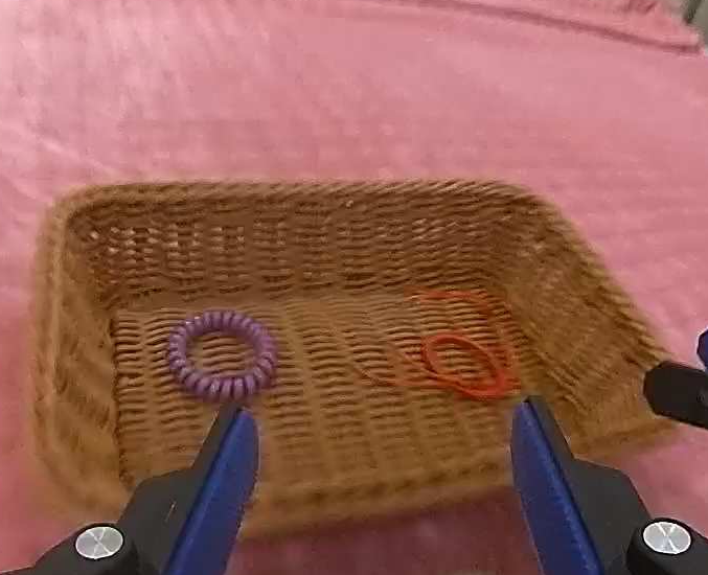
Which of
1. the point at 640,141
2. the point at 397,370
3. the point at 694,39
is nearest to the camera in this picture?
the point at 397,370

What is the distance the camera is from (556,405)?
0.334 metres

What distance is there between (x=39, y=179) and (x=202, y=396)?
0.226 m

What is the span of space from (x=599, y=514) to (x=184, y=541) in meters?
0.058

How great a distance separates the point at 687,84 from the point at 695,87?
0.018 metres

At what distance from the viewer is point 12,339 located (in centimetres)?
29.9

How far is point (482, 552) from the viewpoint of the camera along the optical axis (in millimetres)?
265

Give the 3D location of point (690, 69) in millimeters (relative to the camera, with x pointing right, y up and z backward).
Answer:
(648, 417, -1071)

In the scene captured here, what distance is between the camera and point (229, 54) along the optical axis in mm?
626

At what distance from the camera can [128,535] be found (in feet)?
0.265

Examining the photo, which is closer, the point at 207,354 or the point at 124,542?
the point at 124,542

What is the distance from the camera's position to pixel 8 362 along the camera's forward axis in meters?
0.288

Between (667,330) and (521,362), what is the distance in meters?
0.138

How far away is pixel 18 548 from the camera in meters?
0.220

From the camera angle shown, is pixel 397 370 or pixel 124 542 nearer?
pixel 124 542

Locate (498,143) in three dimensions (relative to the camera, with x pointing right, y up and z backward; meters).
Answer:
(0.134, 0.134, -0.580)

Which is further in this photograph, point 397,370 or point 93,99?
point 93,99

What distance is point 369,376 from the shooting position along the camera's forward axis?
1.049 feet

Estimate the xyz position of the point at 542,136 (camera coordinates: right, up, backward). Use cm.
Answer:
(18.9, 15.2, -61.7)

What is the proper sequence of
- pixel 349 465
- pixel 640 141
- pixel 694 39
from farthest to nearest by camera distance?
pixel 694 39, pixel 640 141, pixel 349 465

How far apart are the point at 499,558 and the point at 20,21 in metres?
0.704

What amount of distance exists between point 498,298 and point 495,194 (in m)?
0.063

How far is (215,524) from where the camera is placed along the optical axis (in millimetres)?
94
